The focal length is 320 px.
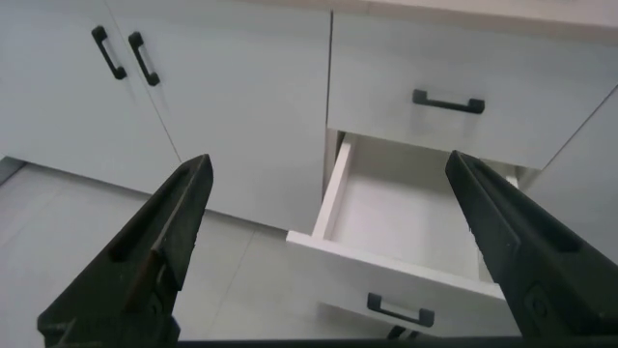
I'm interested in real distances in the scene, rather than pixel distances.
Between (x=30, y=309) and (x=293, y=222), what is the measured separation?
812 mm

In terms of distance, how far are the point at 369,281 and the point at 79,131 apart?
2.797 ft

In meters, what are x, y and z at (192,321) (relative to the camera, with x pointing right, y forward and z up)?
(-0.324, 0.895, -0.414)

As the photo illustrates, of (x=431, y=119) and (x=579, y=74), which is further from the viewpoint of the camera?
(x=431, y=119)

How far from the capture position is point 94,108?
2.484 feet

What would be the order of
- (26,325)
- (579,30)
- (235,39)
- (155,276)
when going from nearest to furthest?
1. (155,276)
2. (579,30)
3. (235,39)
4. (26,325)

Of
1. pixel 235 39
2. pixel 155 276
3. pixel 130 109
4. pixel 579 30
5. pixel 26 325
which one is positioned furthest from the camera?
pixel 26 325

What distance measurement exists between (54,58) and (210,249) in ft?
2.118

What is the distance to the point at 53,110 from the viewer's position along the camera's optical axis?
31.95 inches

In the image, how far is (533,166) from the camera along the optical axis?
527mm

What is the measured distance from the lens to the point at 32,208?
112.4 centimetres

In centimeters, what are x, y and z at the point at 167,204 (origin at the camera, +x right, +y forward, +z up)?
(-4.3, 9.7, -0.9)

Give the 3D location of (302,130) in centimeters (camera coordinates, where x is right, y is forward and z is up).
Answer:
(-0.7, 61.6, 9.1)

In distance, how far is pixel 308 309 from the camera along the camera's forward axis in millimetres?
906

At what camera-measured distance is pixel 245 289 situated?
946mm

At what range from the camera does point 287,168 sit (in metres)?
0.719

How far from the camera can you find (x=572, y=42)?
0.372m

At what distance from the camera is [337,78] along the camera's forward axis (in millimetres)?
508

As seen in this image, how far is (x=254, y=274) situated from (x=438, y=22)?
2.727 ft

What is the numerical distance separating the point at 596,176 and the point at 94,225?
1344mm

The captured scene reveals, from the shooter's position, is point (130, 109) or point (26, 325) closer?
point (130, 109)

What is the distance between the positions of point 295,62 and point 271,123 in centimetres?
15.2

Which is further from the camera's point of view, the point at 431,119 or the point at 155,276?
the point at 431,119
